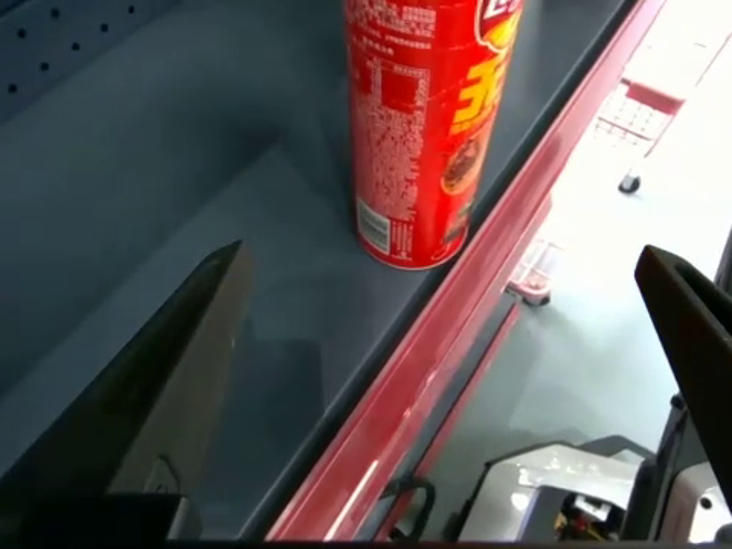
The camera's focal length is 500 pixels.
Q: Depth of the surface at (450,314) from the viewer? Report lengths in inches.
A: 11
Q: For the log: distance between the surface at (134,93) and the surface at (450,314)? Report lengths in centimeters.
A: 27
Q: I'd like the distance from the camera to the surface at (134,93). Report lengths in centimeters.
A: 36
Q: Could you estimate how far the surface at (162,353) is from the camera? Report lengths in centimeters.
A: 9
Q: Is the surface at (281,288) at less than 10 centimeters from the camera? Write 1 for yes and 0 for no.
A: 0
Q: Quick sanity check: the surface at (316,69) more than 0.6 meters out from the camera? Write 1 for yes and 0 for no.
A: 0
